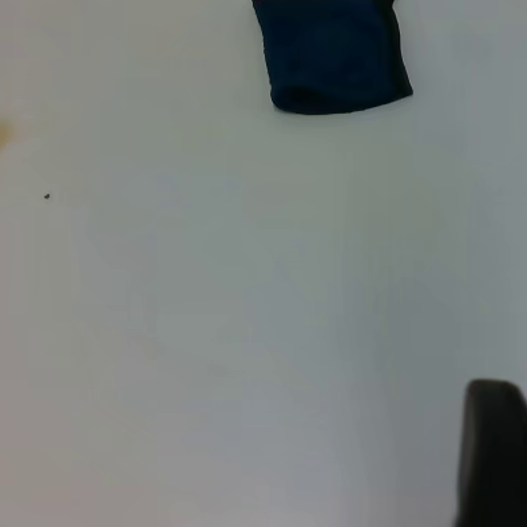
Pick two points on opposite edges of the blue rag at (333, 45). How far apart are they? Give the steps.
Physical span ~ 10.6 cm
Opposite edges: (264, 59), (398, 33)
Apparent span = sqrt((398 - 264)**2 + (59 - 33)**2) = 136 px
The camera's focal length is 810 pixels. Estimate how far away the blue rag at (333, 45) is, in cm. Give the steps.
Depth = focal length * physical span / apparent span = 810 * 10.6 / 136 = 63.1 cm
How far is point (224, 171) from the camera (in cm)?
58.2
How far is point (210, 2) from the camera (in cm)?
66.4
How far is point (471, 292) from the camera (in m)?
0.530
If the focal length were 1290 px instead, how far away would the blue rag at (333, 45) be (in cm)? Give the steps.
Depth = focal length * physical span / apparent span = 1290 * 10.6 / 136 = 100.5 cm
